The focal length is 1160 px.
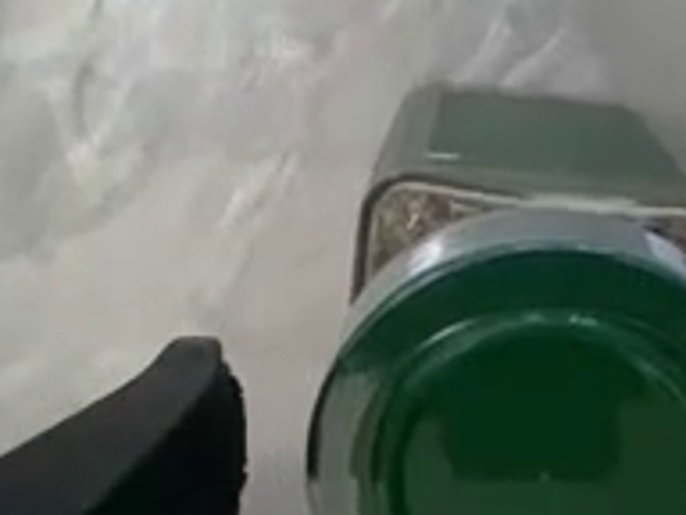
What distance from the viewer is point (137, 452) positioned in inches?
3.27

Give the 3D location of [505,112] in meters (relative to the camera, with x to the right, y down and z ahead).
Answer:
(0.028, -0.025, 0.197)

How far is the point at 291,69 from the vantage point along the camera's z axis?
0.207 m

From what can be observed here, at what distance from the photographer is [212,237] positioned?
21.8 cm

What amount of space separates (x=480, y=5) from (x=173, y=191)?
0.215ft

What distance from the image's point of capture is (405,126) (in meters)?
0.198

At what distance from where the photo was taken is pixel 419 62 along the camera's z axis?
0.205 metres

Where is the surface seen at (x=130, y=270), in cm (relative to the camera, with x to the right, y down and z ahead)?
(-3.9, 0.2, 22.1)

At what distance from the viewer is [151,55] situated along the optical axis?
0.209 metres

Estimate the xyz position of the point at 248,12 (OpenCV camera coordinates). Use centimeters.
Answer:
(-1.6, -4.3, 20.5)

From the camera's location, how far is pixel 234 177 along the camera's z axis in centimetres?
21.4

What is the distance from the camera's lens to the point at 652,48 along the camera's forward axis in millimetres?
200

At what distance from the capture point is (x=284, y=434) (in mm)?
229
